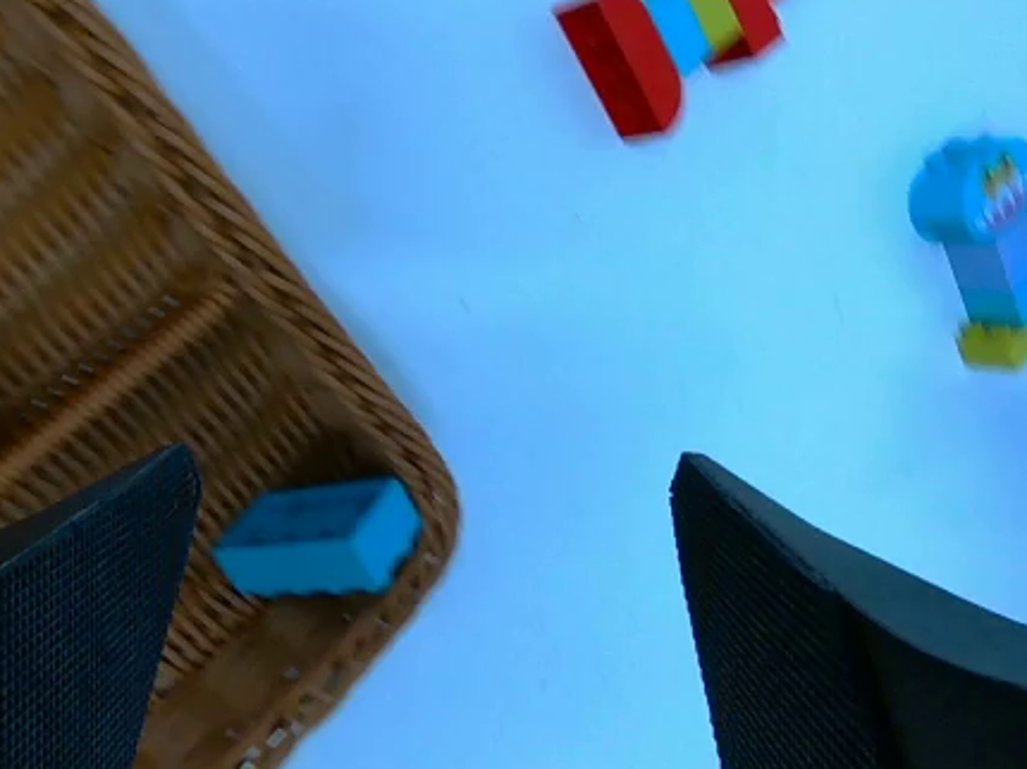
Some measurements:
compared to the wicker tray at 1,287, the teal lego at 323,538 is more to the right in this shot.
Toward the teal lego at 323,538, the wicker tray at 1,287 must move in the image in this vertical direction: down.
